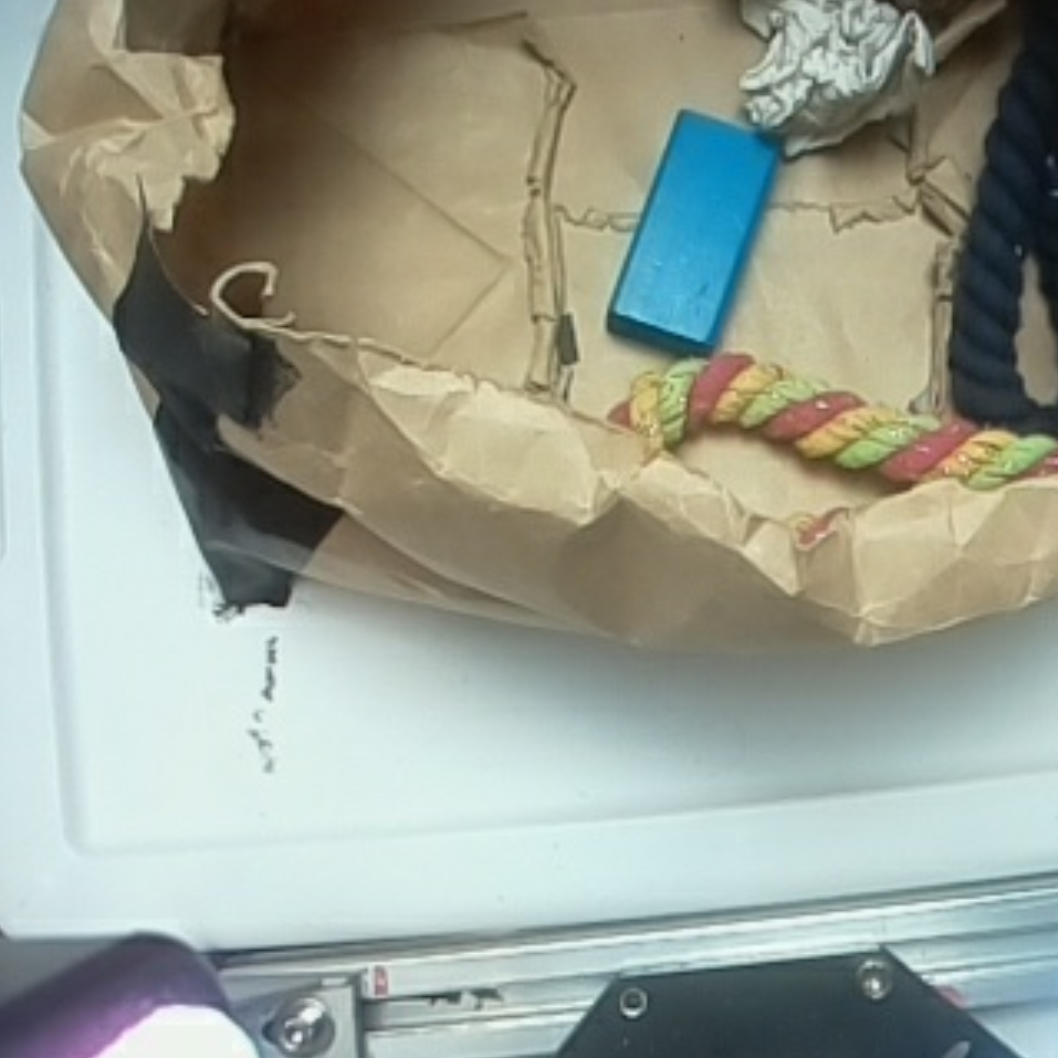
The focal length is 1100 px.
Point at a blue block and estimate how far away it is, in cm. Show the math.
Pixel: (694, 230)
Opposite edges: (655, 346), (734, 124)
Apparent size = √((734 - 655)² + (346 - 124)²) = 236 px
Real size ≈ 6.4 cm
Distance = focal length · real size / apparent size = 1100 · 6.4 / 236 = 29.8 cm
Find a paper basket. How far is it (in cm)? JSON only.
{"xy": [121, 134], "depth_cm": 20.1}
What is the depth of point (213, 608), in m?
0.293
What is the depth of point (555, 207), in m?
0.301
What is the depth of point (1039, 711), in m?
0.285
